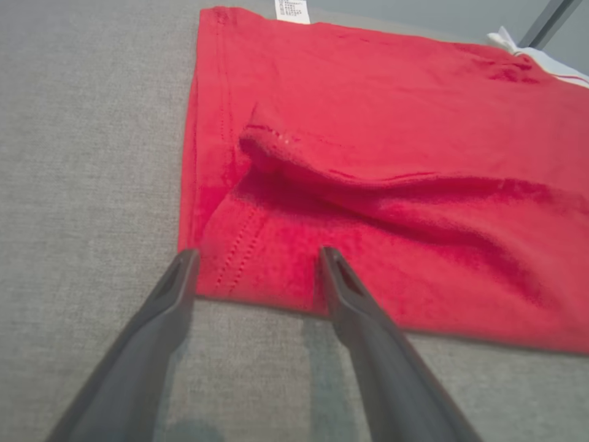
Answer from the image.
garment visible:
yep
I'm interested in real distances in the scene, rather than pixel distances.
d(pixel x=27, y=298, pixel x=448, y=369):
147 millimetres
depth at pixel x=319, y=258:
111 millimetres
